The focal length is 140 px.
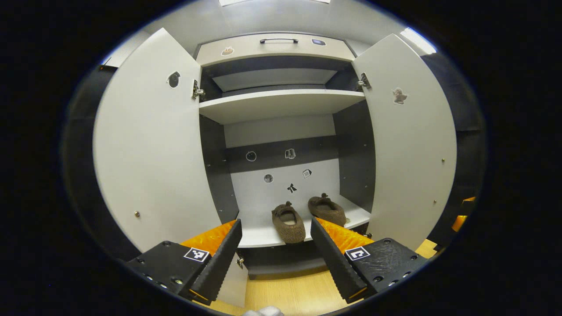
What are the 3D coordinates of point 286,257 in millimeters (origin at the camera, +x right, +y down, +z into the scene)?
(27, 437, 429)

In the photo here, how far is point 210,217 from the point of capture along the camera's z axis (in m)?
0.250

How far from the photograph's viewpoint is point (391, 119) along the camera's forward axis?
0.759 ft

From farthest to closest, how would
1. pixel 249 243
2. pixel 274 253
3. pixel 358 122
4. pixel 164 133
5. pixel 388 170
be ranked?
pixel 274 253, pixel 358 122, pixel 249 243, pixel 388 170, pixel 164 133

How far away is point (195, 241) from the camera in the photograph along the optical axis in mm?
82

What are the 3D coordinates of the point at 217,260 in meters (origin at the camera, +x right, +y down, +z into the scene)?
(-0.042, 0.077, 0.065)

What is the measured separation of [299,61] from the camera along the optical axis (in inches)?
12.00

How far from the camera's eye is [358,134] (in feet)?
1.300

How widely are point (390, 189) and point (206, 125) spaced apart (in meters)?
0.520

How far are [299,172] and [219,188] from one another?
0.320 meters

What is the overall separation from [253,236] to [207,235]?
1.092 feet

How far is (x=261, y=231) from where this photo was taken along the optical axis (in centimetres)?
39.2

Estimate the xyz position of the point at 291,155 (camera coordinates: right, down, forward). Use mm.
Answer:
(47, -23, 556)

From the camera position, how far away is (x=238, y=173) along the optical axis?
1.767 ft

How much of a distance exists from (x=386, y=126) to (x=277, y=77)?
39.3 centimetres

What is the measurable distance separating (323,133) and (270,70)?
352 millimetres

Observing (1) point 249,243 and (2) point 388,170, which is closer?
(2) point 388,170

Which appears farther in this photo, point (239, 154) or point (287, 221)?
point (239, 154)

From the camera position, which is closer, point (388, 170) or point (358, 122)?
point (388, 170)

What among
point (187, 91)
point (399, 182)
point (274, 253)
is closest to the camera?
point (187, 91)

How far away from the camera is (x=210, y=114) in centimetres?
34.2

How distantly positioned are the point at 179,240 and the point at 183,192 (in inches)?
3.52

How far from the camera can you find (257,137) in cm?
53.6
